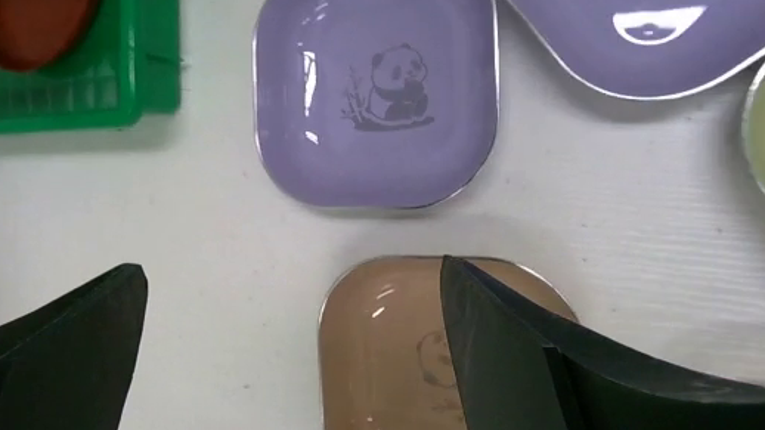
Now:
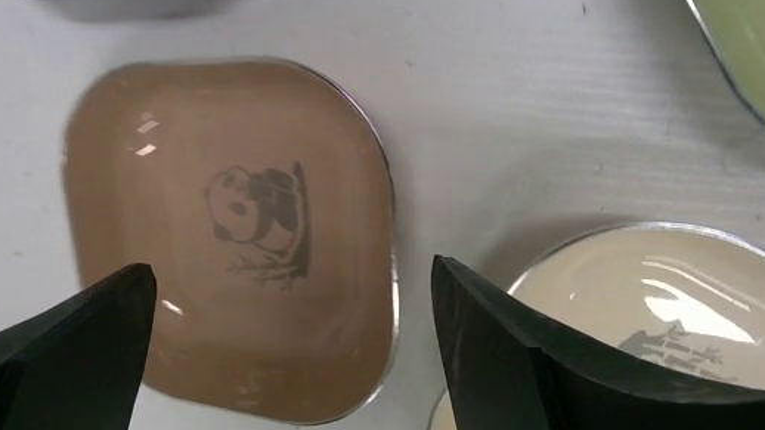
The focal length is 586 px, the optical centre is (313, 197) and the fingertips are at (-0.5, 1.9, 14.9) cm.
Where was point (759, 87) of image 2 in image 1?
out of view
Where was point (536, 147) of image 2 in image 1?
[688, 324]
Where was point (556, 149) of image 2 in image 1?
[703, 327]
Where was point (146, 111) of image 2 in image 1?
[387, 284]
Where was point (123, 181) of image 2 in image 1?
[357, 333]
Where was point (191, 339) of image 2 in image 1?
out of view
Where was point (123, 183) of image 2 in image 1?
[357, 335]
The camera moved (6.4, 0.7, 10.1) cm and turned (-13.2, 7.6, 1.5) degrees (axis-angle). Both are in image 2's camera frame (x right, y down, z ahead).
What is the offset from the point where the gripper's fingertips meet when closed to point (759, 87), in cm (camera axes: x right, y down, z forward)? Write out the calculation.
Same point in image 1: out of view, so can't triangulate
Estimated depth ≈ 15.8 cm
Right of the camera ≈ 12.2 cm
Down from the camera ≈ -3.0 cm
Offset = (right, down, depth) − fingertips = (12.2, -3.0, 15.8) − (-0.5, 1.9, 14.9) = (12.7, -4.9, 0.9) cm
Between the fingers? no
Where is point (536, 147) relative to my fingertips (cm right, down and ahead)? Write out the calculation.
Same point in image 1: (688, 324)
Lens distortion: too large to triangulate
Estimated depth ≈ 20.4 cm
Right of the camera = (x − centre x) × depth ÷ focal length = (536 − 313) × 20.4 ÷ 586 = 7.8 cm
Down from the camera = (y − centre y) × depth ÷ focal length = (147 − 197) × 20.4 ÷ 586 = -1.7 cm
Offset = (right, down, depth) − fingertips = (7.8, -1.7, 20.4) − (-0.5, 1.9, 14.9) = (8.3, -3.6, 5.5) cm
Between the fingers? no
